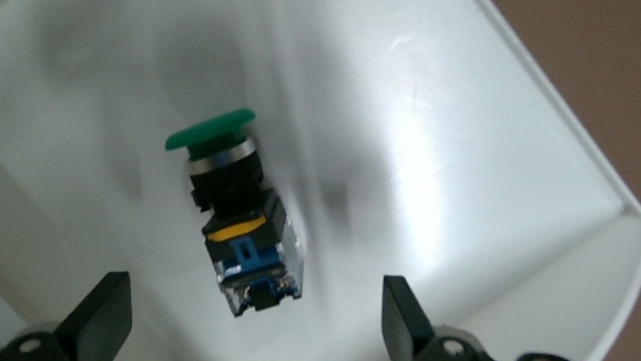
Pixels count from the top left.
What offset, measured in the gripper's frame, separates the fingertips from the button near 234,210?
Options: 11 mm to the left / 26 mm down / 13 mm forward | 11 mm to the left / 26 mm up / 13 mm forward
11 mm to the left / 26 mm up / 13 mm forward
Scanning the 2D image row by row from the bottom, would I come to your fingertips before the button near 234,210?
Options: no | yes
yes
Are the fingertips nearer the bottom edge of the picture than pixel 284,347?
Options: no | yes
no
